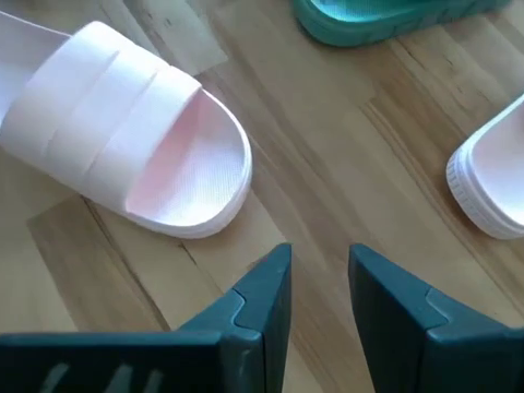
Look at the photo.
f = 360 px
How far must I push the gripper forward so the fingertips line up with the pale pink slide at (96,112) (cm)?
For the fingertips to be even with the pale pink slide at (96,112), the arm must advance 9.0 centimetres.

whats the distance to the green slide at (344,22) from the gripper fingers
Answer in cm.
The gap from the gripper tips to the green slide at (344,22) is around 22.1 centimetres.

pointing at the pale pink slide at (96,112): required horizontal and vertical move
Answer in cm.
The horizontal and vertical correction to target the pale pink slide at (96,112) is 11.2 centimetres left and 3.3 centimetres up.

